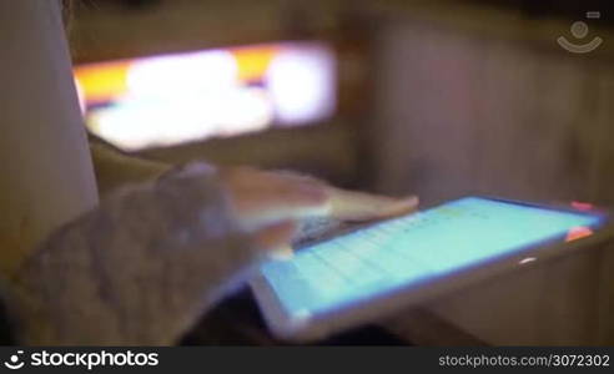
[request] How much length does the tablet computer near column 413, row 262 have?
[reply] Approximately 22.0 centimeters.
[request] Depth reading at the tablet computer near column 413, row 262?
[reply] I'd say 72.1 centimeters.
